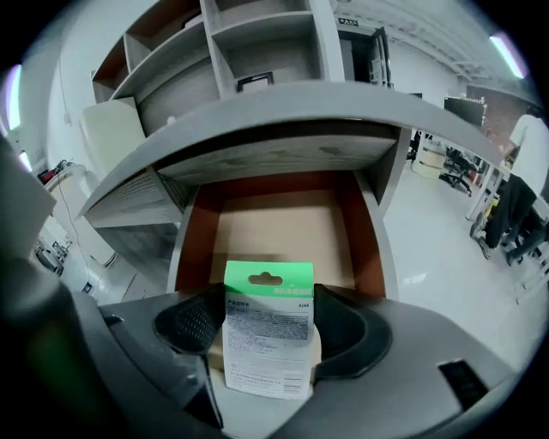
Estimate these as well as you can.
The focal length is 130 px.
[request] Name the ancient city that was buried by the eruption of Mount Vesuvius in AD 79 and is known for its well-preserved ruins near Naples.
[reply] The city was Pompeii.
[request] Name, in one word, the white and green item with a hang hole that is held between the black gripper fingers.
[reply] Box
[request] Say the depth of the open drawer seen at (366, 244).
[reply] 9.4cm
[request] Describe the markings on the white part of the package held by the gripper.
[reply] It has lines of small dark printed text and a barcode near the bottom.
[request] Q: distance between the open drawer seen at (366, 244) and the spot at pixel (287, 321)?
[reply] 8.6cm
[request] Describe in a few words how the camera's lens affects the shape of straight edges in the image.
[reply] Strong fisheye curving
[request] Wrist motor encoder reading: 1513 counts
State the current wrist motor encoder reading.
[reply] The wrist motor encoder reads 1513 counts.
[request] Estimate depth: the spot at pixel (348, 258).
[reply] 12.7cm
